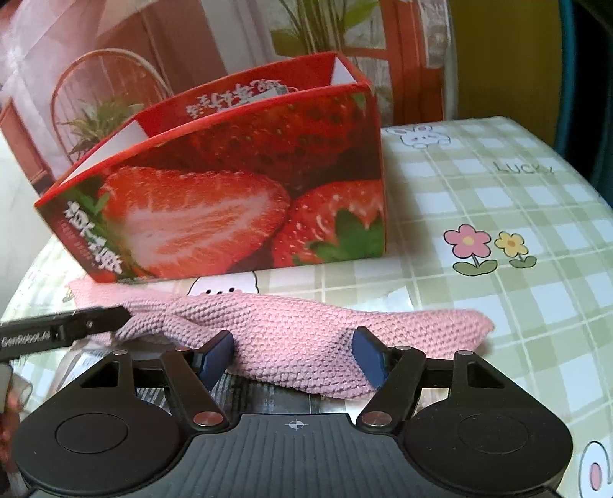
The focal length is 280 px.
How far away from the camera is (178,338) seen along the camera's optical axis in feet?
0.493

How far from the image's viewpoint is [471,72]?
33.4 centimetres

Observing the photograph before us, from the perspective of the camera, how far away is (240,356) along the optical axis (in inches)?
5.66

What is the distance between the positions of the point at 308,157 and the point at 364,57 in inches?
14.91

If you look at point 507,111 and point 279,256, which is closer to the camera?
point 279,256

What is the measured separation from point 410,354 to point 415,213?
0.589 feet

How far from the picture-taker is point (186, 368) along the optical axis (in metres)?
0.079

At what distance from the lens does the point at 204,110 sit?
330 mm

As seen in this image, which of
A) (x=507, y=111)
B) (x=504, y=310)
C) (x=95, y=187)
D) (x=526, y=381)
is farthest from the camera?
(x=507, y=111)

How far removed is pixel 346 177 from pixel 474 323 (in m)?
0.109

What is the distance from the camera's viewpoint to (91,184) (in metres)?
0.169

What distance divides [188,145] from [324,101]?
0.081 meters

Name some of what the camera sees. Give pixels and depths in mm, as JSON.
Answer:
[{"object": "box", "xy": [230, 192], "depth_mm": 174}, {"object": "cloth", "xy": [307, 326], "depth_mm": 143}]

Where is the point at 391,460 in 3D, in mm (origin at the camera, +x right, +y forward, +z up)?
(19, 43, -37)

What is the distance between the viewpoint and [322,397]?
0.133 metres

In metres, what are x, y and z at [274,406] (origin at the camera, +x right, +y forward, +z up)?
(-0.010, 0.141, -0.074)

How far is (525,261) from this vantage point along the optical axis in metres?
0.168

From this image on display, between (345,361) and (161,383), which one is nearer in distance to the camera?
(161,383)
